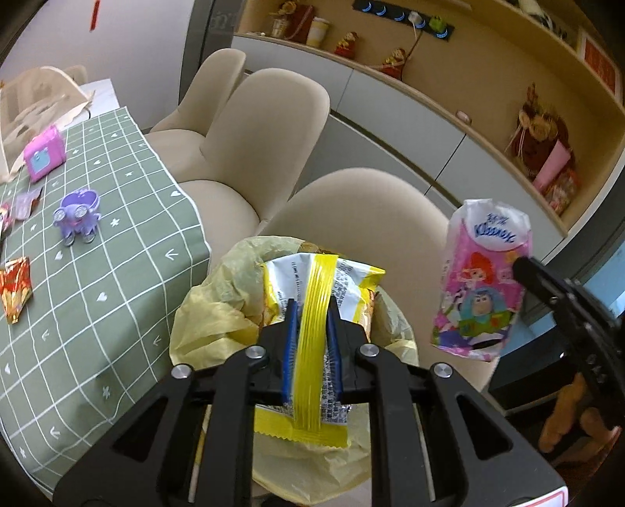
The camera is separated from the beige chair located at x=363, y=211 by 11.7 in.
The z-distance from the camera to the tissue pack located at x=483, y=281 is 5.4 in.
The distance between the camera and the green checked tablecloth located at x=117, y=273 comes out to 8.0 in.
